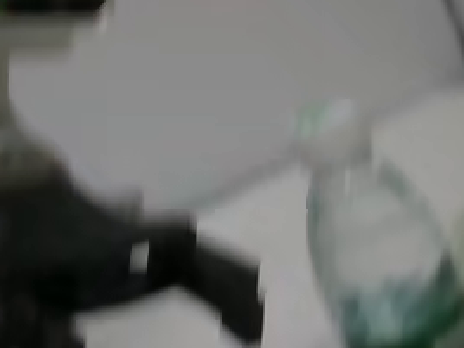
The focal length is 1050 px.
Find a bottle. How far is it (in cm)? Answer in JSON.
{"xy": [383, 265], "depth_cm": 42.6}
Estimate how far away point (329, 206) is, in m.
0.429
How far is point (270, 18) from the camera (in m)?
0.906
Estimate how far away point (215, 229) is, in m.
0.854
